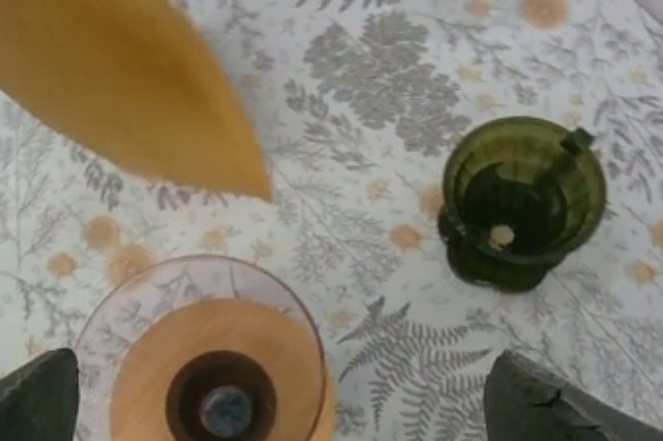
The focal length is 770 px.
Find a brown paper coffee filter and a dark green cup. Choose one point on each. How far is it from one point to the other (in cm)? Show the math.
Brown paper coffee filter: pixel (67, 24), depth ≈ 20.3 cm
Dark green cup: pixel (522, 182), depth ≈ 55.6 cm
Offset across the image ≈ 22.7 cm
Depth offset = 55.6 − 20.3 = 35.3 cm
Total distance = √(offset across the image² + depth offset²) = √(22.7² + 35.3²) = 42.0 cm
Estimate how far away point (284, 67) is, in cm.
64.5
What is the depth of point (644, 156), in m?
0.595
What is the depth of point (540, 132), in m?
0.526
